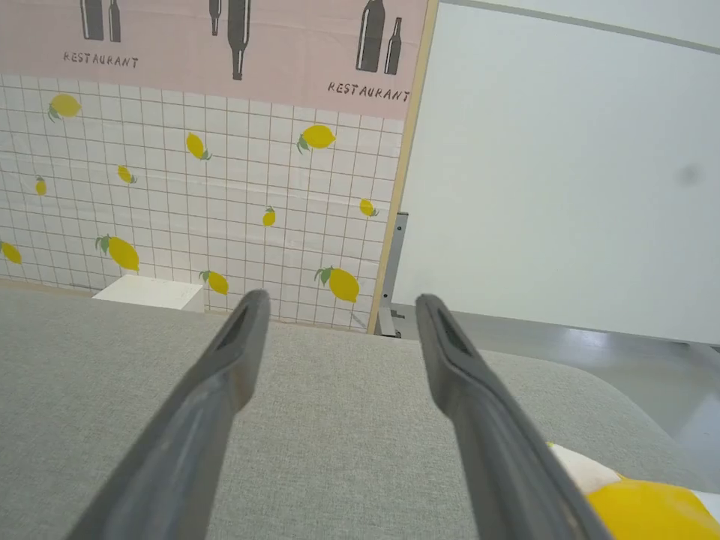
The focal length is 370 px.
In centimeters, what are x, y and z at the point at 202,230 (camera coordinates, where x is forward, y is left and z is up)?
(90.8, 39.4, 9.8)

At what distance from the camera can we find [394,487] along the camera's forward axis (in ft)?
0.90

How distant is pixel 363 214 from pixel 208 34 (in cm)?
50.4

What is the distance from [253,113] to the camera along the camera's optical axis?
0.80 metres

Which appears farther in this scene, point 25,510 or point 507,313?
point 507,313

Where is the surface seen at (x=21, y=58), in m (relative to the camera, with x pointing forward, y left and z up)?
(0.747, 0.759, 0.477)

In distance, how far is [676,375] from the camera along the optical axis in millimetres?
1156

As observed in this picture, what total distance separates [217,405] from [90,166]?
40.67 inches

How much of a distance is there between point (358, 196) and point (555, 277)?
2.231ft

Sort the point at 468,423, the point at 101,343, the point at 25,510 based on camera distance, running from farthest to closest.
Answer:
1. the point at 101,343
2. the point at 25,510
3. the point at 468,423

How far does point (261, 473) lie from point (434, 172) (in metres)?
0.92

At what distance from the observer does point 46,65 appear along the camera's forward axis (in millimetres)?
755

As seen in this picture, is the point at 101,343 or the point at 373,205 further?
the point at 373,205

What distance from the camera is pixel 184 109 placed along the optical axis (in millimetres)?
796

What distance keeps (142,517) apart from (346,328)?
965mm

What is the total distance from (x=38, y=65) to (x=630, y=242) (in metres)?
1.58

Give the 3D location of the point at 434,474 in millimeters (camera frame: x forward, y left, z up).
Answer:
(294, -58, -159)

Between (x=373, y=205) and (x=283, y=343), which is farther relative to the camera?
(x=373, y=205)

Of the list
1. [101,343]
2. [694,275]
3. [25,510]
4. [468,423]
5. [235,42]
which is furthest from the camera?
[694,275]

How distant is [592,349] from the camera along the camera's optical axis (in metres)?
1.23

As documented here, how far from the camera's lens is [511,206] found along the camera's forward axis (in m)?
1.07

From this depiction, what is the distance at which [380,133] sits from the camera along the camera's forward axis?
817 mm

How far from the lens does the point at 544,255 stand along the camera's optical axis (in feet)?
3.69
